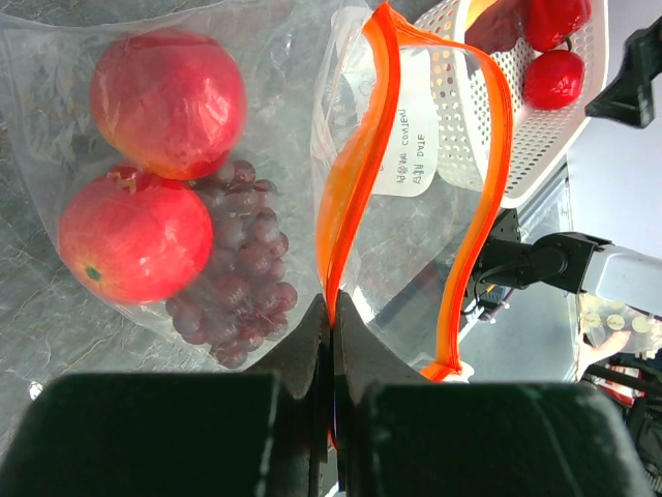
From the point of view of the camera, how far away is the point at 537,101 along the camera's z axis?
566 mm

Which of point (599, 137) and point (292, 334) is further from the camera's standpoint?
point (599, 137)

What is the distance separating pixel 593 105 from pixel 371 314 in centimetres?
36.1

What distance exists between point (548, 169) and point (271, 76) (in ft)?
1.162

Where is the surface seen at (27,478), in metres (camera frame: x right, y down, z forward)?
(-0.022, 0.016, 0.029)

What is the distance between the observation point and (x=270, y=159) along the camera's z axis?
0.341 meters

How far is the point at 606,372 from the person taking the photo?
10.814 ft

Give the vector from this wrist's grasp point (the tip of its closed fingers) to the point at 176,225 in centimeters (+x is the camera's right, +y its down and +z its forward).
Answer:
(-8.7, -3.2, 7.3)

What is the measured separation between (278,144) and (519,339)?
1.900ft

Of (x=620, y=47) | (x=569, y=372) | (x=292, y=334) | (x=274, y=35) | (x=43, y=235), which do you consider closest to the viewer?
(x=292, y=334)

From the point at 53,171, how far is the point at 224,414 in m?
0.275

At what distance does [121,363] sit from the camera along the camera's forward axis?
0.287m

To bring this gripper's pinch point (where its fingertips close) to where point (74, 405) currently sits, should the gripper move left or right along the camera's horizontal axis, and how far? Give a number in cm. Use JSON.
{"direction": "left", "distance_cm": 1.9}

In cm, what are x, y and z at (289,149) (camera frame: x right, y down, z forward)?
(-4.1, -8.7, 35.1)

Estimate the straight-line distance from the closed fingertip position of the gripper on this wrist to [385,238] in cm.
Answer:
30.5

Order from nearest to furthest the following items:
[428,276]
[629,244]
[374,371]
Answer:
[374,371], [428,276], [629,244]

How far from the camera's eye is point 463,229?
550 millimetres

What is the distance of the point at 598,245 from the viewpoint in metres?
0.463

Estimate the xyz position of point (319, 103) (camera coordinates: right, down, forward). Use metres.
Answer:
(-0.016, -0.130, 0.358)

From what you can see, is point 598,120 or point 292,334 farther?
point 598,120

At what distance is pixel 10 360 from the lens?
244 millimetres

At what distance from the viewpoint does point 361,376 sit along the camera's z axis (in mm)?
78

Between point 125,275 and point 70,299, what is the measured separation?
0.254 feet

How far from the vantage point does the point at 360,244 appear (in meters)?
0.424

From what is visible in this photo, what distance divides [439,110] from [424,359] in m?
0.308

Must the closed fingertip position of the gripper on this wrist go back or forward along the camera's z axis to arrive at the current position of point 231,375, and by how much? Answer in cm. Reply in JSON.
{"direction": "back", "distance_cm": 11.5}
